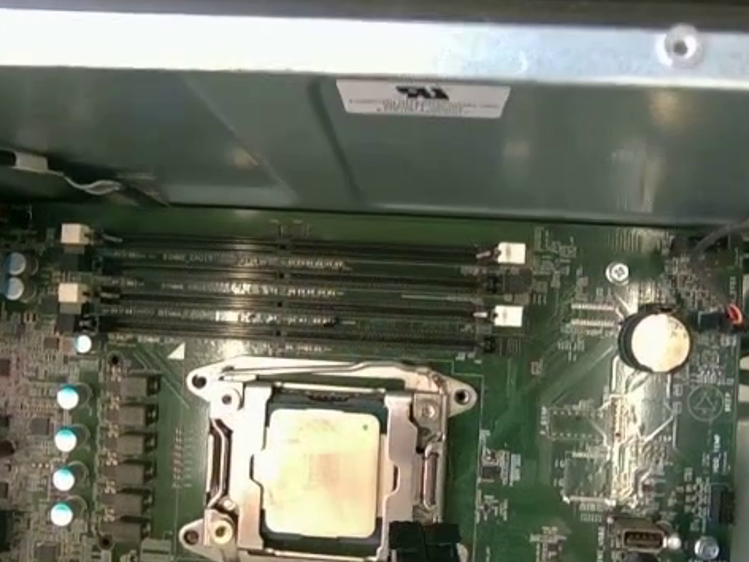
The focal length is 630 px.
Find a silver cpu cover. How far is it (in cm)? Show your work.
Position in the image: (326, 451)
Opposite edges: (209, 461), (443, 473)
Size in pixels = sqrt((443 - 209)^2 + (473 - 461)^2) = 234 px
Actual size: about 8.2 cm
Depth = focal length * actual size / size in pixels = 630 * 8.2 / 234 = 22.1 cm
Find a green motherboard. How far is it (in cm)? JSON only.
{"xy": [586, 467], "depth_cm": 22.0}
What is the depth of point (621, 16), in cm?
7.5
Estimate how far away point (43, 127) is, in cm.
15.7
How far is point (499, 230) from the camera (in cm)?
22.1
